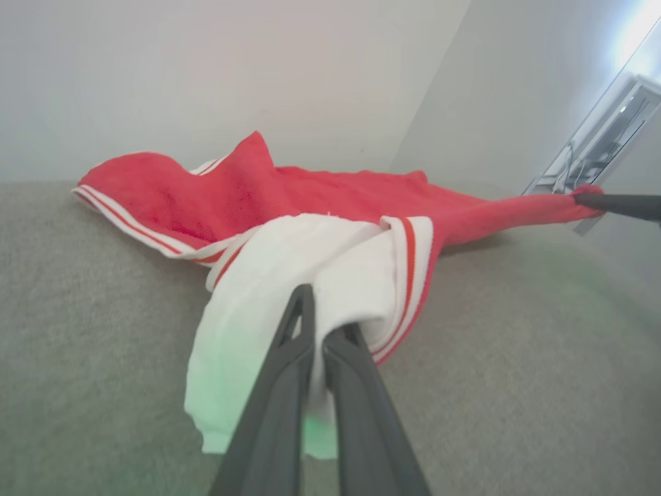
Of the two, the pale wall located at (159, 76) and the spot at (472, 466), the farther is the pale wall located at (159, 76).
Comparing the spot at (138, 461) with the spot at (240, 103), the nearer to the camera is the spot at (138, 461).
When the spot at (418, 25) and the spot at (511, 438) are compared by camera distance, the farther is the spot at (418, 25).
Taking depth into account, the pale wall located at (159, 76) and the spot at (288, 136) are 7.8 inches apart.
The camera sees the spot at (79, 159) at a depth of 15.6 inches.
